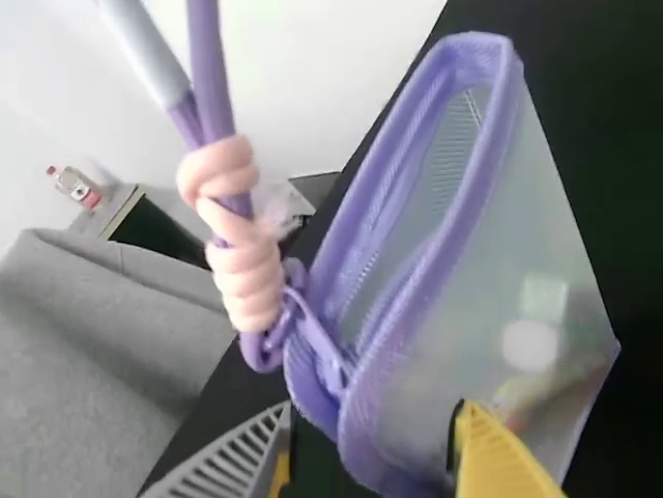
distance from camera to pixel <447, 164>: 5.8in.
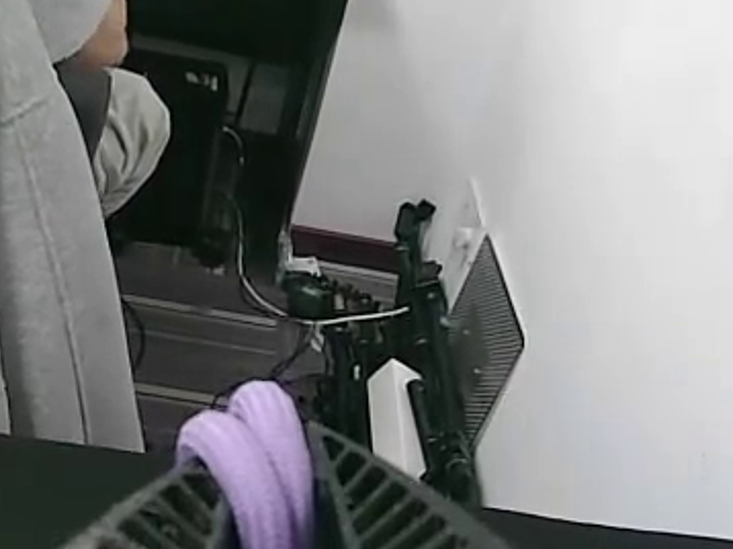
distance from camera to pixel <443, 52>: 71.0in.
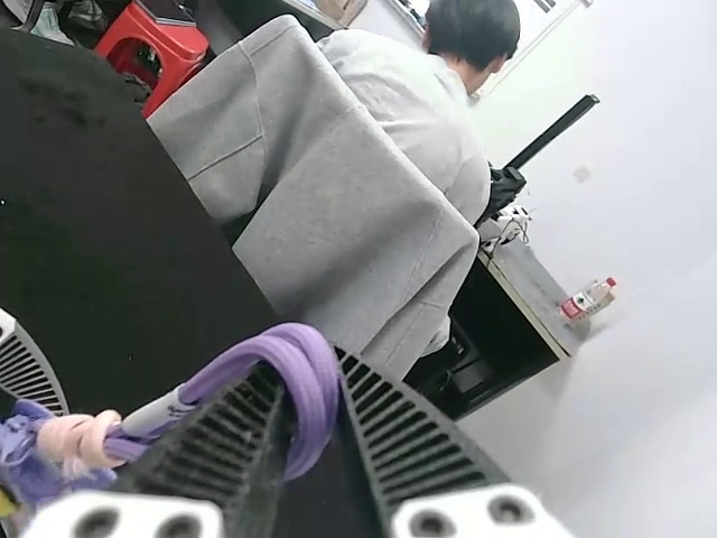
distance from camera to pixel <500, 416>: 77.1in.
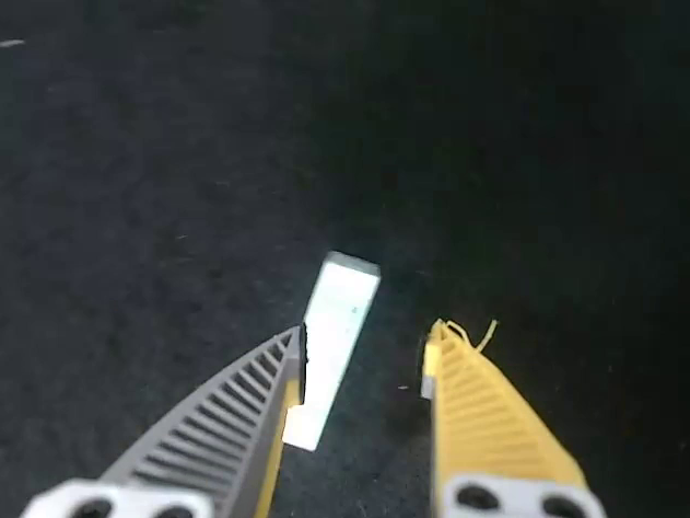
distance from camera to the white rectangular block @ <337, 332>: 6.1in.
